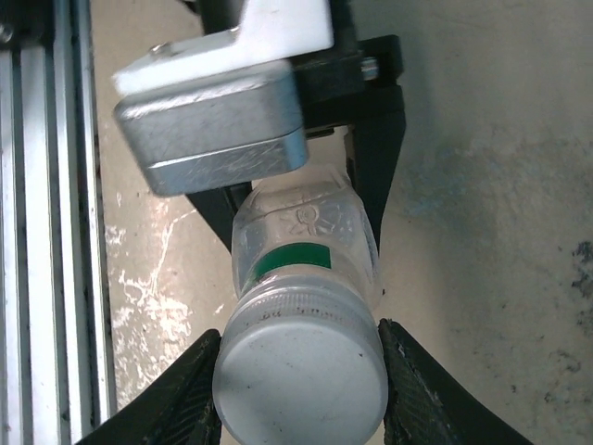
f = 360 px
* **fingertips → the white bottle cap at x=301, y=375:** 1.8 cm.
